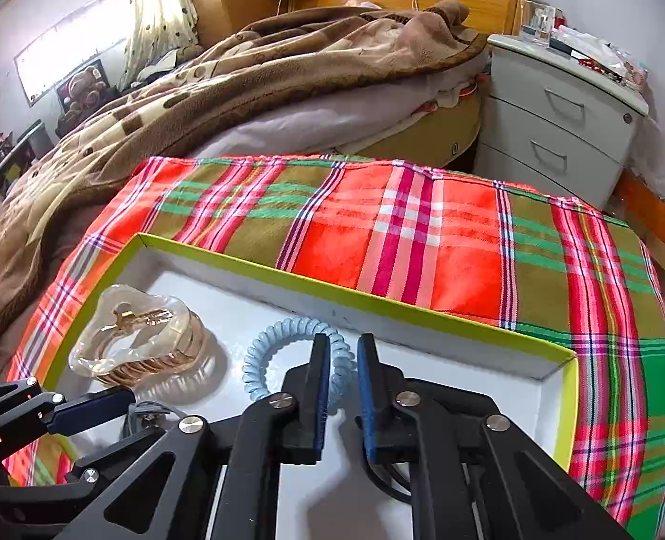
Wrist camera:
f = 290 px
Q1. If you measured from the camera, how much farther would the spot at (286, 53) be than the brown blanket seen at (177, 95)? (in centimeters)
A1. 12.0

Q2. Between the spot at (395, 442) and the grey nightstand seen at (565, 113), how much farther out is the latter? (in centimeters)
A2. 34.6

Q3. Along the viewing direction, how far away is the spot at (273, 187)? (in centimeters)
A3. 22.3

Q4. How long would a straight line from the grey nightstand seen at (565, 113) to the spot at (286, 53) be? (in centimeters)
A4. 77.5

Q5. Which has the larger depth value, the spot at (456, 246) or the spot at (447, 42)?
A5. spot at (447, 42)

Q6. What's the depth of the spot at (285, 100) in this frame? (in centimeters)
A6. 39.2

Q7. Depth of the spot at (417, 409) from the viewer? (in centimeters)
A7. 7.3

